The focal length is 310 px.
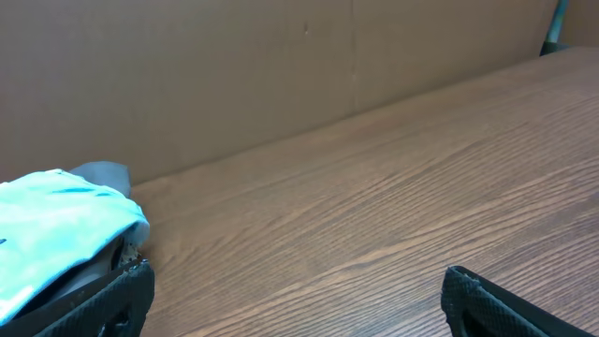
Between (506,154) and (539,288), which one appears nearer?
(539,288)

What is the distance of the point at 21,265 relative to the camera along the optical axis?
237mm

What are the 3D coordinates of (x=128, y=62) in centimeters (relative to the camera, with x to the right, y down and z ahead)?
(-27.7, -17.3, 48.6)

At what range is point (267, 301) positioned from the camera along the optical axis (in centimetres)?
30.0

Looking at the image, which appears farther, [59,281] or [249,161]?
[249,161]

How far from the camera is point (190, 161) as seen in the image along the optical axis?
602mm

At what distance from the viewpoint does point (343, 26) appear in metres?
0.58

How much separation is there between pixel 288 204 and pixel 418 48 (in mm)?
491

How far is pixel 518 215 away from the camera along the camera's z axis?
0.34 meters

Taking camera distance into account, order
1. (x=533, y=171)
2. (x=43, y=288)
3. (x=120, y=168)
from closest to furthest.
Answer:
(x=43, y=288)
(x=533, y=171)
(x=120, y=168)

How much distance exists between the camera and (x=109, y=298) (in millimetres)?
75

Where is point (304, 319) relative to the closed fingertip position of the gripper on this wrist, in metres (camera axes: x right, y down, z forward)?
(0.004, 0.103, 0.180)

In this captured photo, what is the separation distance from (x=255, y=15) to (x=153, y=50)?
178 millimetres

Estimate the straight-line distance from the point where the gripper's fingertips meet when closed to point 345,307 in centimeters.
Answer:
21.1

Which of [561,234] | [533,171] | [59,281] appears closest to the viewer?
[59,281]

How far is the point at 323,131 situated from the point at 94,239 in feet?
1.50

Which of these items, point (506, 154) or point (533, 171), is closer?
point (533, 171)

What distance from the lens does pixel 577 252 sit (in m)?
0.28

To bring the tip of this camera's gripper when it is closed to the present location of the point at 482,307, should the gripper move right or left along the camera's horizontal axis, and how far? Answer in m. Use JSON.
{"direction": "right", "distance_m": 0.047}

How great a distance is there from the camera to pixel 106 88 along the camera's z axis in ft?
1.62

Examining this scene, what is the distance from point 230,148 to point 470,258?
0.46 metres

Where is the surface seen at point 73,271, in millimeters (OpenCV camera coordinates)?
(-203, 91, 268)

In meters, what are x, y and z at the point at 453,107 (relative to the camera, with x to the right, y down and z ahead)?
(0.318, -0.129, 0.630)

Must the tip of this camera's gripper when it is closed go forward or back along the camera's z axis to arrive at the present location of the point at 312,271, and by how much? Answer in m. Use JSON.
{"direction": "forward", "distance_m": 0.227}

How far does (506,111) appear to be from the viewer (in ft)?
1.86

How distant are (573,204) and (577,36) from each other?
792mm

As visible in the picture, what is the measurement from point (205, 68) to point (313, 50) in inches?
8.06
